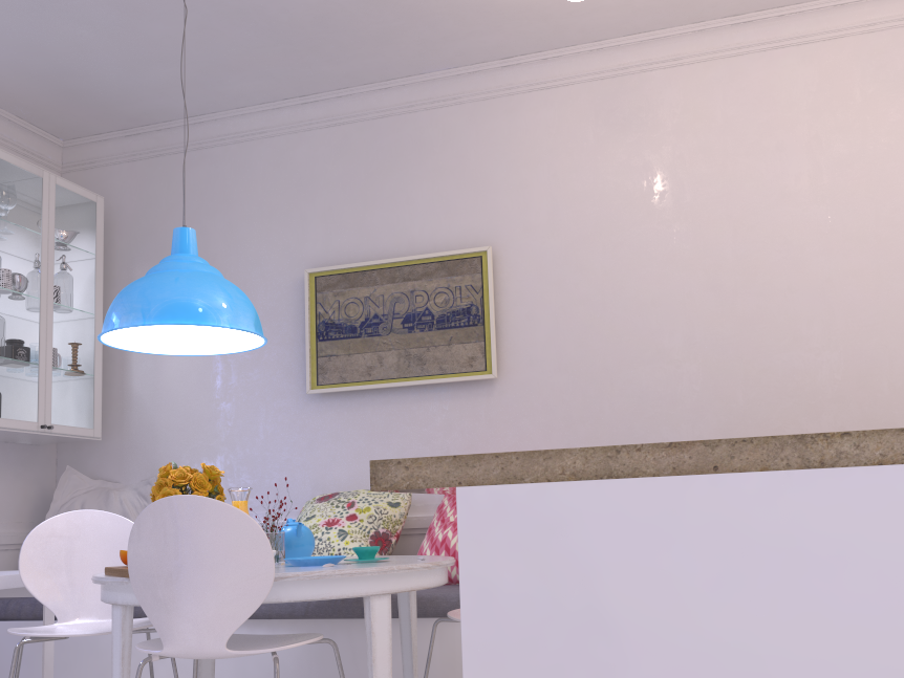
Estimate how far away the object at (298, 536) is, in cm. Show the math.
Edge pixels: (287, 518), (287, 560)
Real span ≈ 14.4 cm
Span in the image = 560 − 518 = 42 px
Focal length ≈ 930 px
Depth = focal length × real span ÷ span in the image = 930 × 14.4 ÷ 42 = 318.9 cm
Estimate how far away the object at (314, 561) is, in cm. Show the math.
Edge pixels: (284, 560), (344, 558)
Real span ≈ 18.9 cm
Span in the image = √((344 − 284)² + (560 − 558)²) = 60 px
Depth = focal length × real span ÷ span in the image = 930 × 18.9 ÷ 60 = 292.9 cm
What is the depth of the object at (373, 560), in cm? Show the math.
Edge pixels: (342, 560), (389, 558)
Real span ≈ 15.1 cm
Span in the image = √((389 − 342)² + (560 − 558)²) = 47 px
Depth = focal length × real span ÷ span in the image = 930 × 15.1 ÷ 47 = 298.8 cm
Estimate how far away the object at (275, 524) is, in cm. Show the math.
Edge pixels: (256, 495), (287, 555)
Real span ≈ 22.1 cm
Span in the image = √((287 − 256)² + (555 − 495)²) = 68 px
Depth = focal length × real span ÷ span in the image = 930 × 22.1 ÷ 68 = 302.2 cm
